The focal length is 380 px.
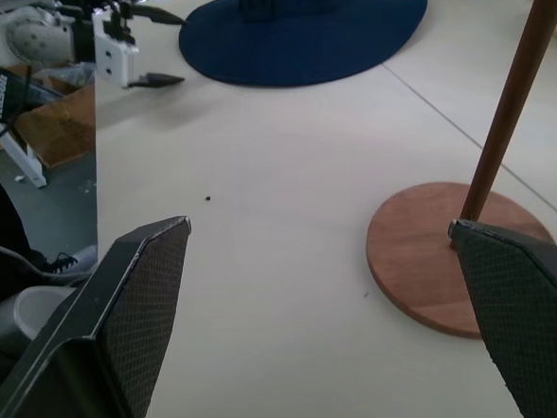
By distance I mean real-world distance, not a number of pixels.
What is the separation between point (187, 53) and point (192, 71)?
4.8 cm

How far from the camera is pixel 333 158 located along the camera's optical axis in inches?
14.91

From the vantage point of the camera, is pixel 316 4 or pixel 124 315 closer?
pixel 124 315

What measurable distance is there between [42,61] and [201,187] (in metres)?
0.24

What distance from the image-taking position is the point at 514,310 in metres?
0.08

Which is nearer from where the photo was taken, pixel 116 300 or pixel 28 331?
pixel 116 300

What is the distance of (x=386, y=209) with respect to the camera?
0.32m

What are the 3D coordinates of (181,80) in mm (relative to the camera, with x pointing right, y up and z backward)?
(-134, 178, -509)

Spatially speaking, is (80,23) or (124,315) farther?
(80,23)

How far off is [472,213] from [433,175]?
0.10 m

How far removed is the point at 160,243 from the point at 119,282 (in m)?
0.02

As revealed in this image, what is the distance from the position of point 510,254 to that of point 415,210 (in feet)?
0.80

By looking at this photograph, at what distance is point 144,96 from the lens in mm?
508

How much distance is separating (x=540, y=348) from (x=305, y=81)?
44.7 centimetres

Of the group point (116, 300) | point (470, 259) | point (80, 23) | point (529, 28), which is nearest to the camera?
point (116, 300)

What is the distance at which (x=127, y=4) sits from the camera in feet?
1.38

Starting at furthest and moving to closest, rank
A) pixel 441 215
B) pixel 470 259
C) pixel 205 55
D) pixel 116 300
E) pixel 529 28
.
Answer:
pixel 205 55 → pixel 441 215 → pixel 529 28 → pixel 470 259 → pixel 116 300

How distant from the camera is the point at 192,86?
1.664ft

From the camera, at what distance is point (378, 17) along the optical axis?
555 mm

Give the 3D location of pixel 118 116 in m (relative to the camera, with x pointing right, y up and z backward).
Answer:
(-0.211, 0.123, -0.485)

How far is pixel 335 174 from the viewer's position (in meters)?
0.36

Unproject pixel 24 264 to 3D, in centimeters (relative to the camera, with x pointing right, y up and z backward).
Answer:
(-36.2, -8.0, -51.5)

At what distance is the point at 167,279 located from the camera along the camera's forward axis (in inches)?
3.26
